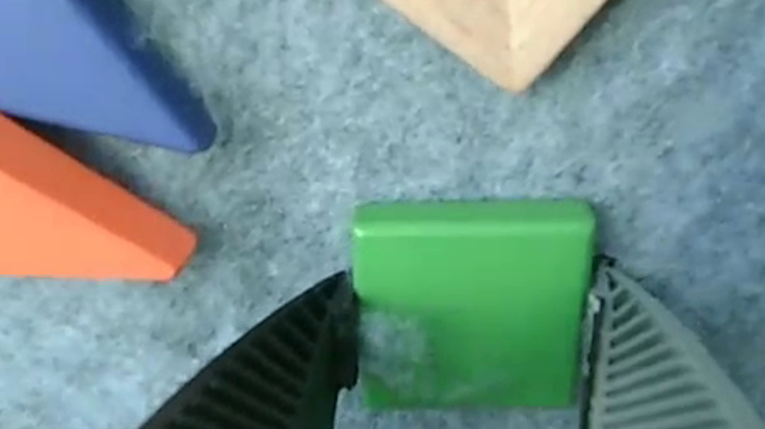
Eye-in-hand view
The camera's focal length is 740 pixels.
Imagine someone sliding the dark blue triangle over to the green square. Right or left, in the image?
Right
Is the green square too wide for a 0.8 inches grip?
Yes
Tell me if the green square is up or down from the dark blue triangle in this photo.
Down
